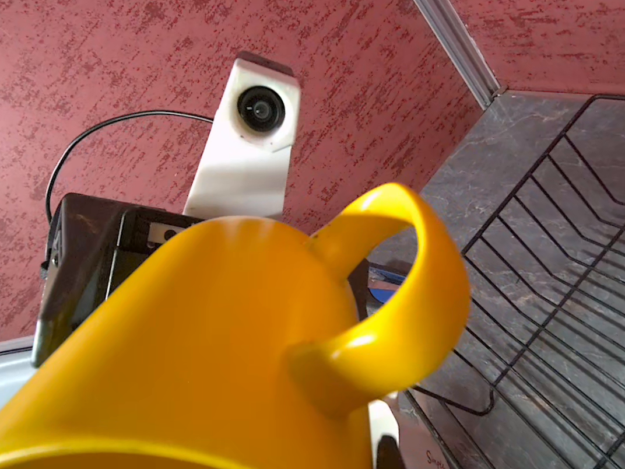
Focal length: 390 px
point column 318, row 80 depth (from camera)	66.0 cm.
estimated depth of point column 421, row 30	67.9 cm.
viewer distance to point column 349, row 139	70.7 cm.
Distance (point column 349, row 139, point column 457, row 202)	22.1 cm.
point column 318, row 80 to point column 421, row 30 straight line	20.7 cm.
